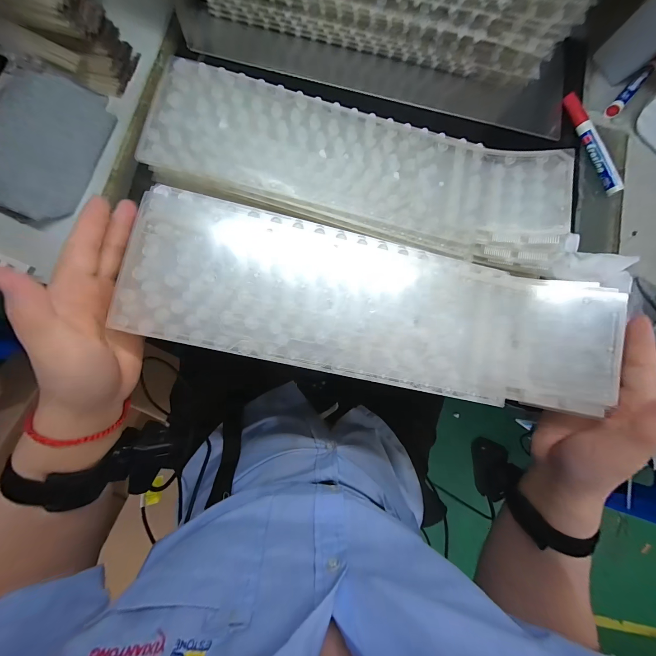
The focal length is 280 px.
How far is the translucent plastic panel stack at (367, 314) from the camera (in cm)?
22.8
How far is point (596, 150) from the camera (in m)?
0.351
